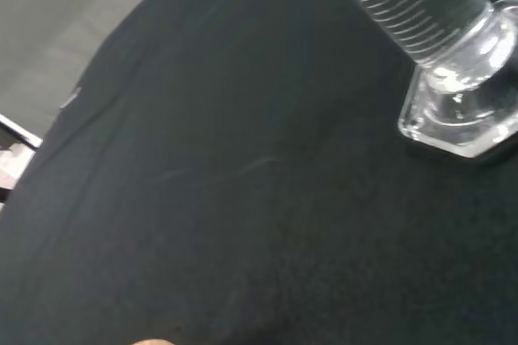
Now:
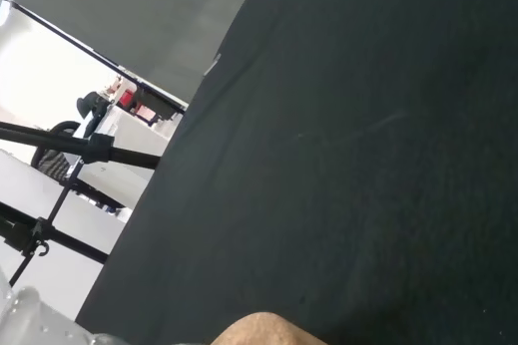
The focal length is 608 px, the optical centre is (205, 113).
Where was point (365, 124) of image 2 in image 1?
[236, 165]
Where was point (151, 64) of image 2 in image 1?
out of view
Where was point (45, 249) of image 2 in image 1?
out of view
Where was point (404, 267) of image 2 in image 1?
[276, 294]
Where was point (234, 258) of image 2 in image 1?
[102, 292]
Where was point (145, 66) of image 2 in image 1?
out of view
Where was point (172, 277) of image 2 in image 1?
[29, 314]
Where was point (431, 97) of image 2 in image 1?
[296, 144]
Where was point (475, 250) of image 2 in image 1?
[338, 278]
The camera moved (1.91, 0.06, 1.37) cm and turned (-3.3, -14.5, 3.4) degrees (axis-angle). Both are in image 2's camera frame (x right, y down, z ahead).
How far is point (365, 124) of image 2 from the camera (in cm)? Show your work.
Match in image 1: (236, 165)
Lens distortion: small
Corrected for the turn = (236, 165) rotated by (3.3, 14.5, -3.4) degrees = (398, 125)
Parallax in x = 398 − 365 = 33 px
Pixels from centre = 398 − 205 = 193 px
Depth = (focal length × move right − pixels from centre × move ahead) ÷ parallax = (608 × 1.91 − 193 × 1.37) ÷ 33 = (1161.28 − 264.41) ÷ 33 = 896.87 ÷ 33 = 27.2 cm
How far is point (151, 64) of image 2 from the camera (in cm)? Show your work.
Match in image 1: out of view, so can't triangulate
Depth by eye ≈ 224.4 cm
